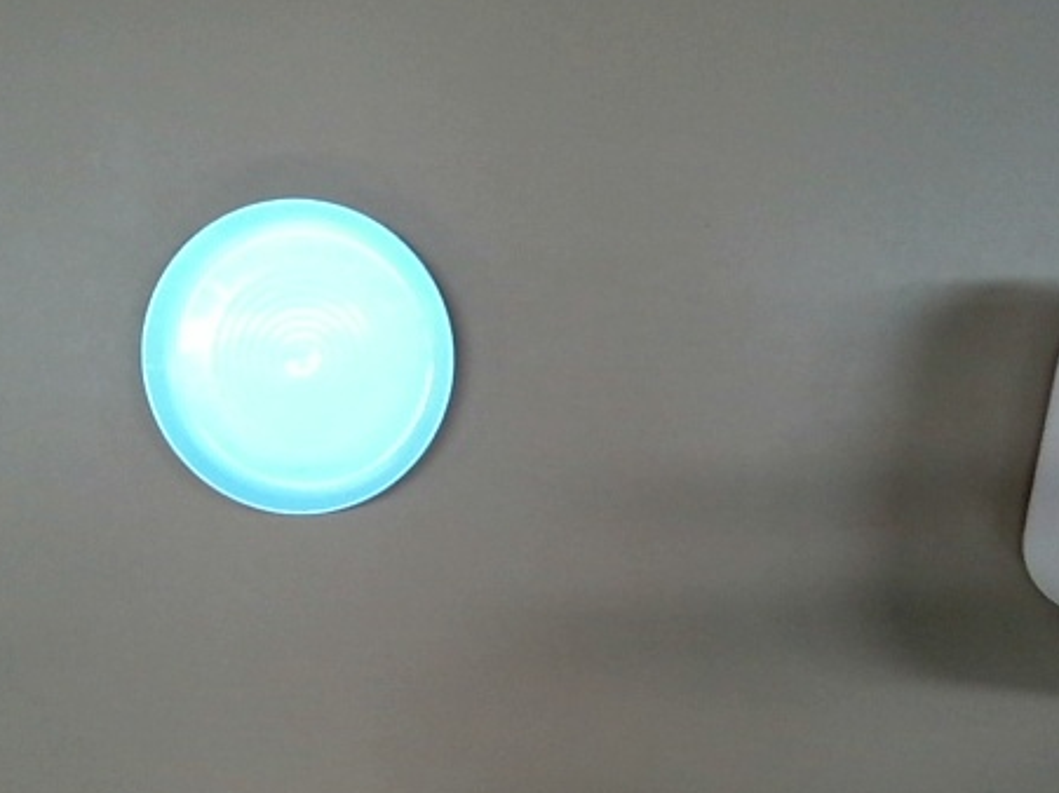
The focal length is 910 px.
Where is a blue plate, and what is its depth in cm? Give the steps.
Location: (297, 327)
Edges: (297, 200), (297, 512)
Apparent size = 512 - 200 = 312 px
Actual size ≈ 18.6 cm
Depth = focal length * actual size / apparent size = 910 * 18.6 / 312 = 54.2 cm
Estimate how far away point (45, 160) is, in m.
0.543
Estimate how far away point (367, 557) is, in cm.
57.6
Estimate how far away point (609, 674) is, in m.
0.588
